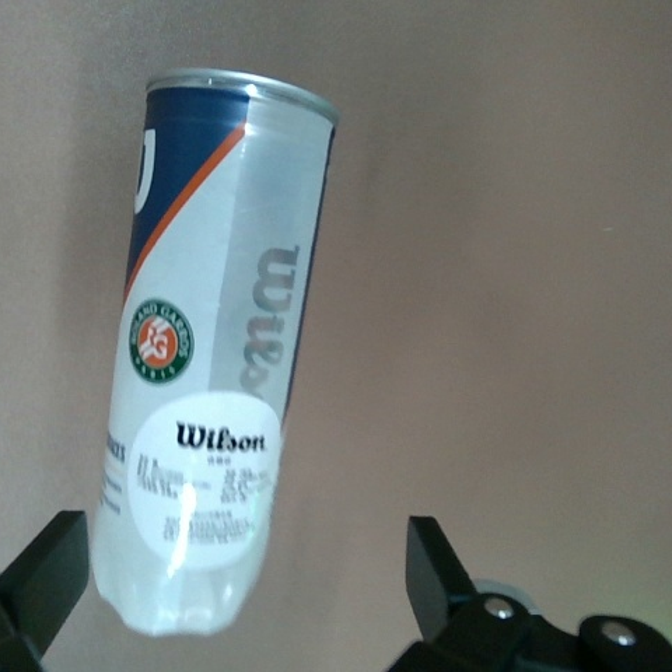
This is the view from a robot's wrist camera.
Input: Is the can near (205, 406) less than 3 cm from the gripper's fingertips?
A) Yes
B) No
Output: B) No
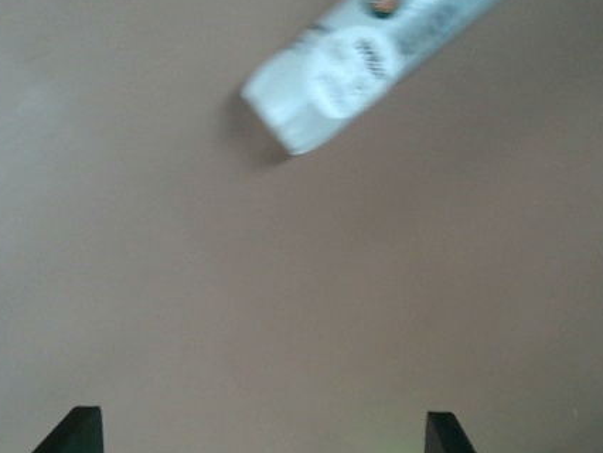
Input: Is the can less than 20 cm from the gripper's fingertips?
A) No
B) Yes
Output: A) No
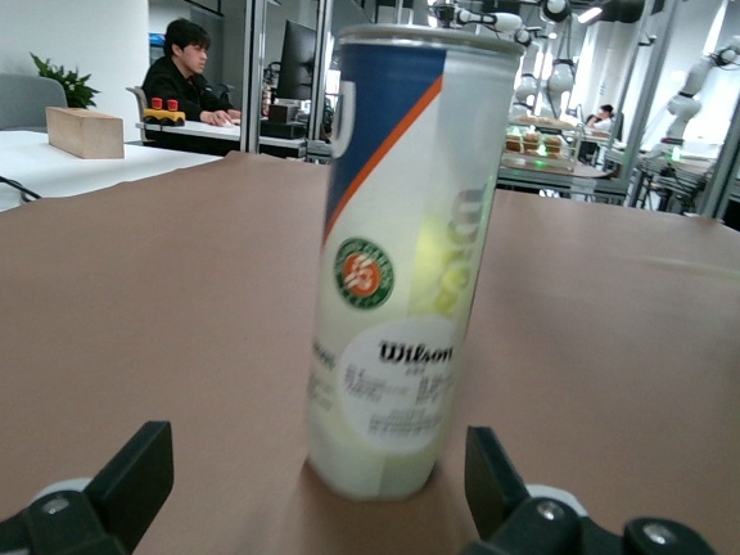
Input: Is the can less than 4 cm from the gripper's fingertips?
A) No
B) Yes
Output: A) No
